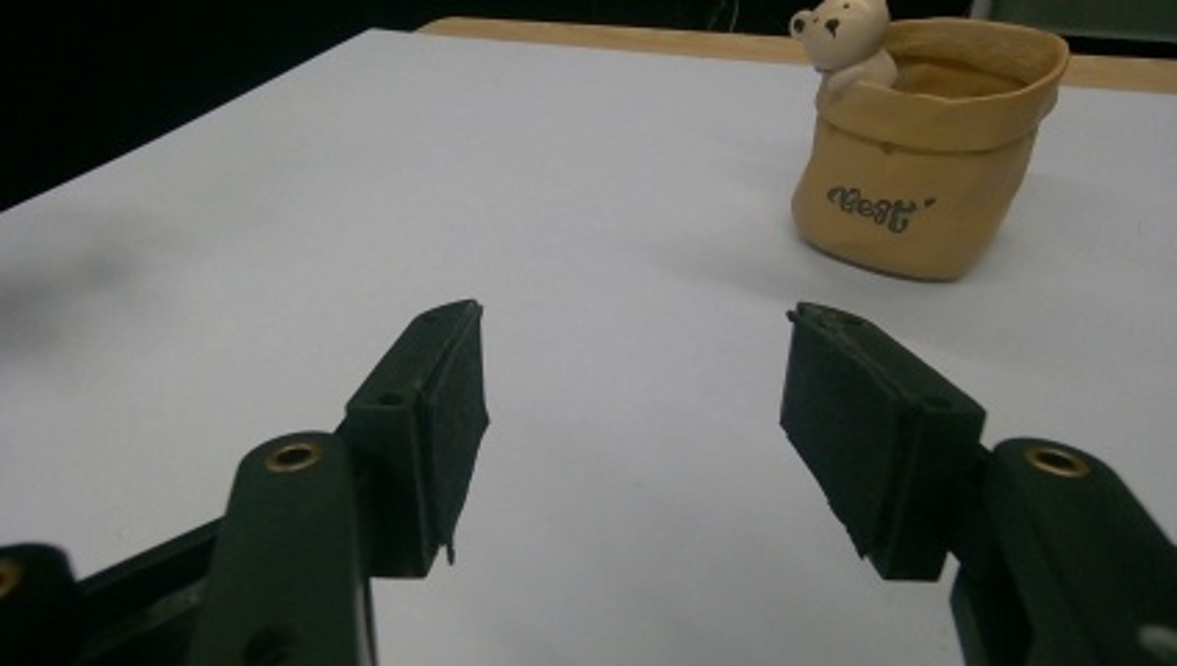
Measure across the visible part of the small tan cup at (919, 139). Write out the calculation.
True span ≈ 7.4 cm
Edges: (816, 110), (1024, 169)
Span in pixels = √((1024 − 816)² + (169 − 110)²) = 216 px
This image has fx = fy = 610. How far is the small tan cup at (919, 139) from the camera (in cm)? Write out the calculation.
Depth = focal length × true span ÷ span in pixels = 610 × 7.4 ÷ 216 = 20.9 cm
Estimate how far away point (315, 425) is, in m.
0.25
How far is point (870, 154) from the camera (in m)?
0.22
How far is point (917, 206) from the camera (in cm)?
21.9
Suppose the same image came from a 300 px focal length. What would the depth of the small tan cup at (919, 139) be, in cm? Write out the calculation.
Depth = focal length × true span ÷ span in pixels = 300 × 7.4 ÷ 216 = 10.3 cm
